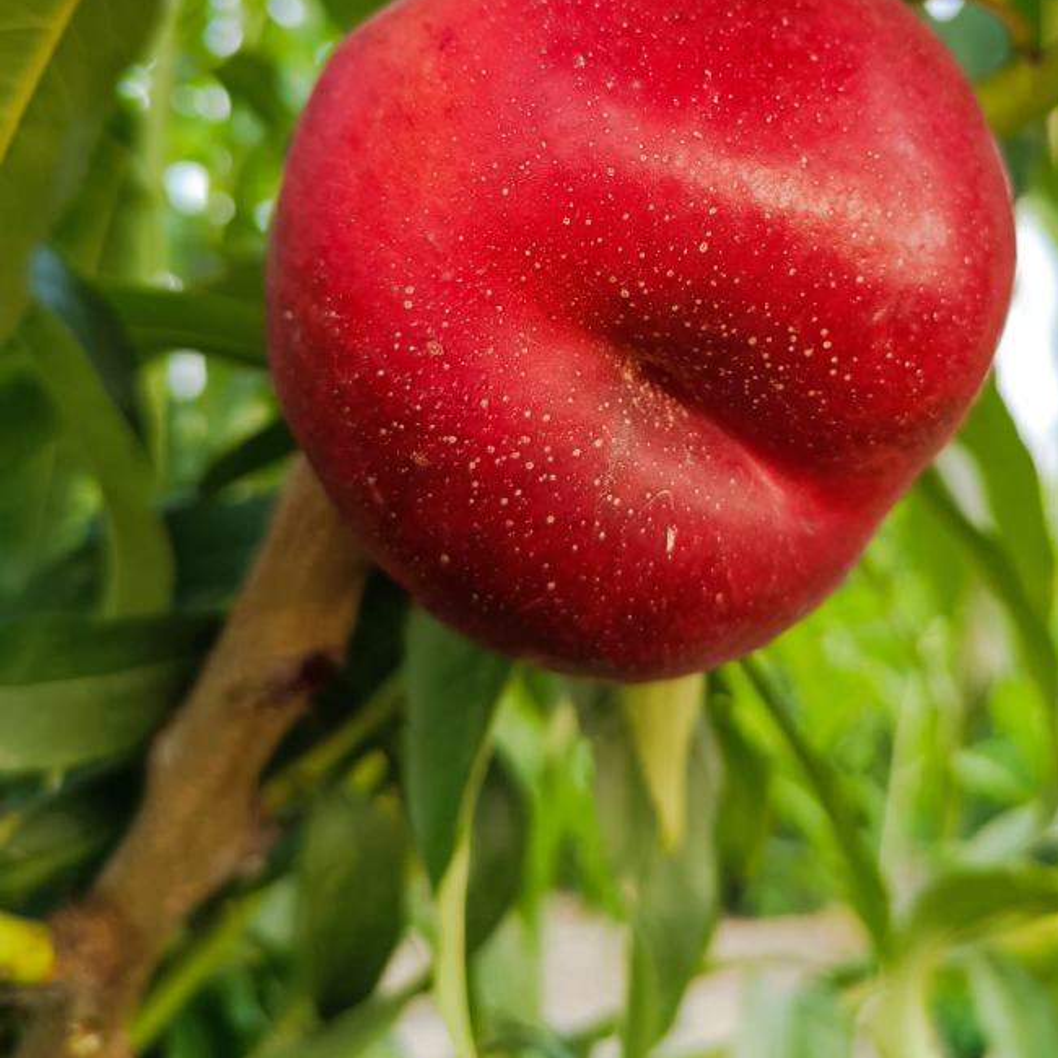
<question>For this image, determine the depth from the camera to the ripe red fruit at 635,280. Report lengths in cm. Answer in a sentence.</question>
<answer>The ripe red fruit at 635,280 is at a depth of 24.1 cm.</answer>
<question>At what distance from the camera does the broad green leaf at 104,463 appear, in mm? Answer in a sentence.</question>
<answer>Seen from the camera, the broad green leaf at 104,463 lies at a depth of 319 mm.</answer>
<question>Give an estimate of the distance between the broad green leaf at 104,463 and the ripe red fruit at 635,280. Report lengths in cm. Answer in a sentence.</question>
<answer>The estimated distance from the ripe red fruit at 635,280 to the broad green leaf at 104,463 is 10.8 cm.</answer>
